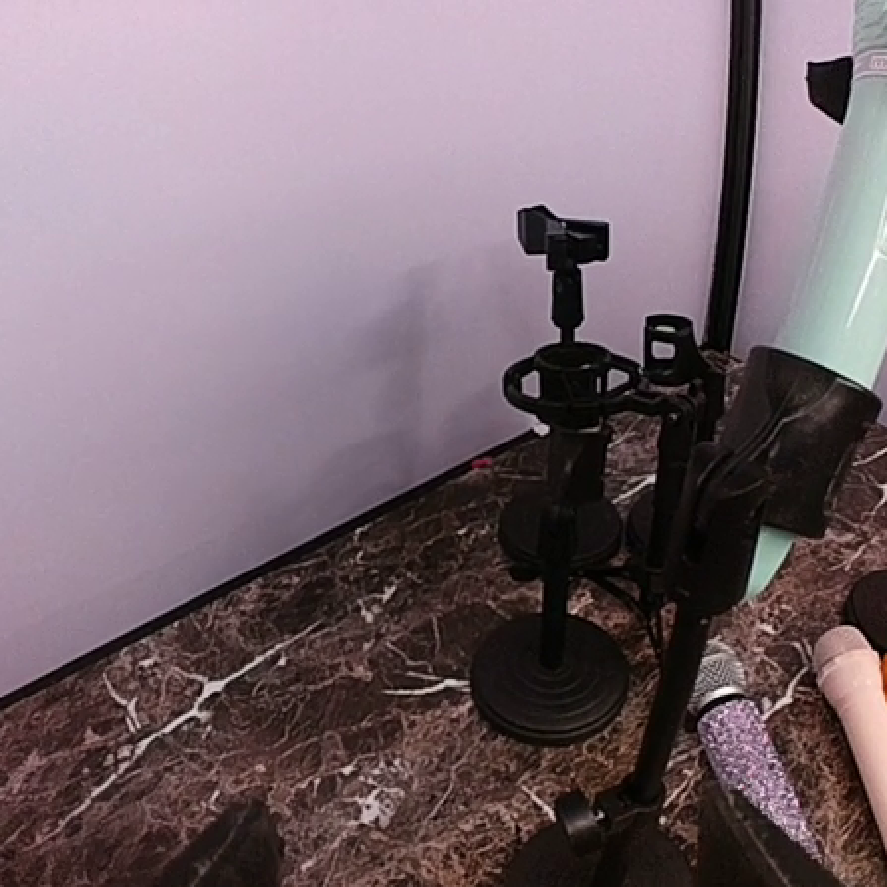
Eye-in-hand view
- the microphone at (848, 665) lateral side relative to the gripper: Right.
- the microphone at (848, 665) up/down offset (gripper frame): Down by 197 millimetres.
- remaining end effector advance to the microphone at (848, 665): 256 millimetres.
